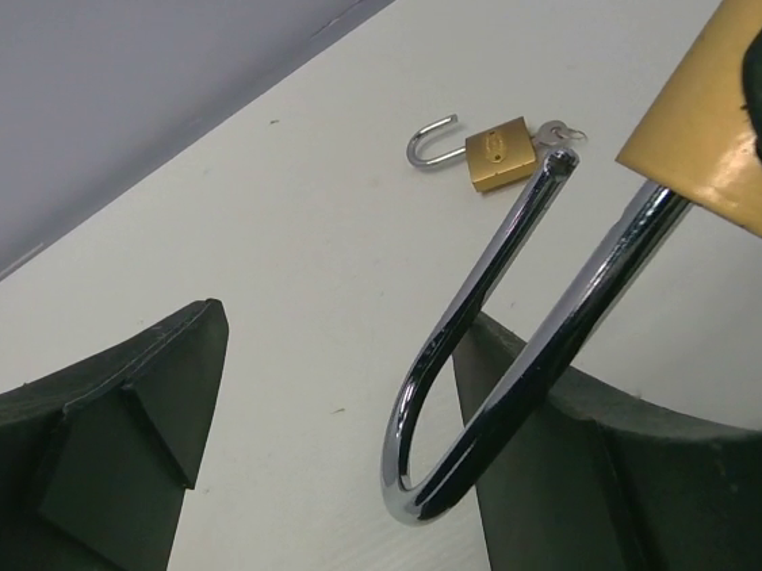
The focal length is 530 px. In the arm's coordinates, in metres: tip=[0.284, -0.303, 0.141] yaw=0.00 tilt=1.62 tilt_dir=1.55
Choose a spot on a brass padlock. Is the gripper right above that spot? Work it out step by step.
Brass padlock: at (501, 152)
Going straight down, the gripper lands at: (480, 462)
Gap right in the image ≈ 0.046 m
Gap up in the image ≈ 0.172 m
Image right, in the arm's axes = (cos(yaw), sin(yaw)) = (cos(0.00), sin(0.00)) = (1.000, 0.000)
Image up, in the arm's axes = (-sin(yaw), cos(yaw)) = (0.000, 1.000)
Move = gap right · image right + gap up · image up = 0.046 · (1.000, 0.000) + 0.172 · (0.000, 1.000) = (0.046, 0.172) m
Goal = tip + move = (0.284, -0.303) + (0.046, 0.172) = (0.330, -0.131) m
Length of the move = √(0.046² + 0.172²) = 0.178 m
Lined up (within 0.02 m)? 0.178 ≥ 0.02, so no
